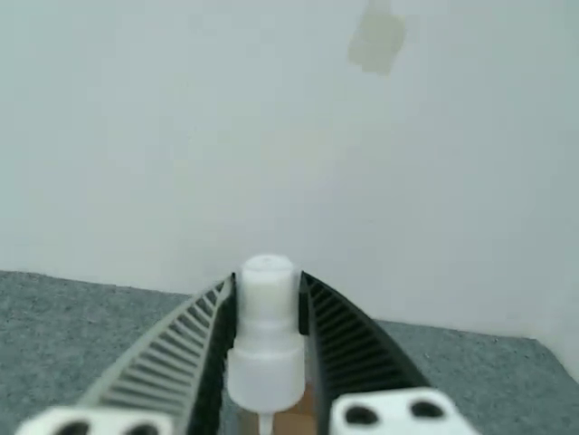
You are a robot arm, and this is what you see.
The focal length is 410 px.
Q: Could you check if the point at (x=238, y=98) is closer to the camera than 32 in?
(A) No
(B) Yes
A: B
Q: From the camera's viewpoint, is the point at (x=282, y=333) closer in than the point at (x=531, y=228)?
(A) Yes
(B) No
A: A
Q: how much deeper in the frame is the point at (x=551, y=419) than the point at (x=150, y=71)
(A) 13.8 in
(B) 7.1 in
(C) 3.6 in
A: C
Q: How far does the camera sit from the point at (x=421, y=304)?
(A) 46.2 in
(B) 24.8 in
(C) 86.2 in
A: B
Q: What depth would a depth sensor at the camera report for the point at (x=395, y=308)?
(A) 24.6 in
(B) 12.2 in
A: A
